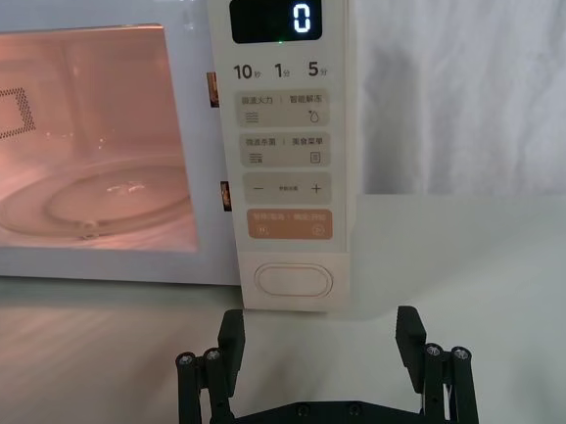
### Need depth of the button from the camera. I need it in cm.
Approx. 28.4 centimeters

### How long is the button from one end to the other? I need it in cm.
Approx. 5.7 centimeters

